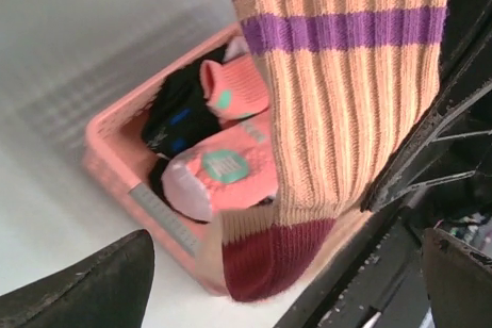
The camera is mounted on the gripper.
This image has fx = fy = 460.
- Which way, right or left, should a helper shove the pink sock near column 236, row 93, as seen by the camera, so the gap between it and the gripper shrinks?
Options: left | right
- right
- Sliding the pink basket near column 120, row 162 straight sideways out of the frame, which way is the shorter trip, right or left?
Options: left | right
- left
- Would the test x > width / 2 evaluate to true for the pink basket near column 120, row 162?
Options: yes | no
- no
